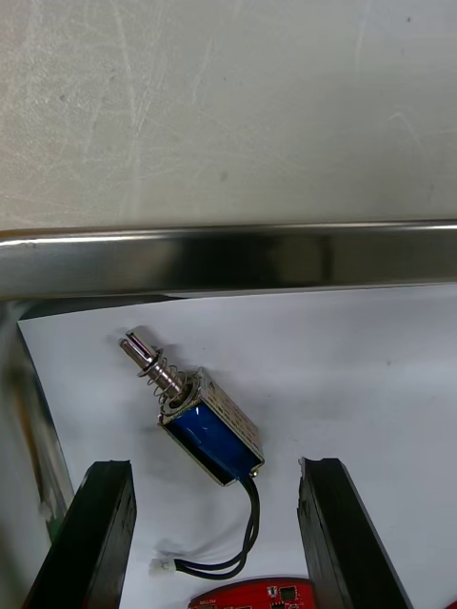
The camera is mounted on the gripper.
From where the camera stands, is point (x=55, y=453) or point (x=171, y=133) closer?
Point (x=171, y=133) is closest.
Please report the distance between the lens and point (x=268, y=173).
Somewhere near 9.2 cm.
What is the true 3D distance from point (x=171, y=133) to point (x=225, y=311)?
Just about 4.7 cm.
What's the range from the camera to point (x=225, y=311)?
10.3 cm from the camera.
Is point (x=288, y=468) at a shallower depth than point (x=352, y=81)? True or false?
false
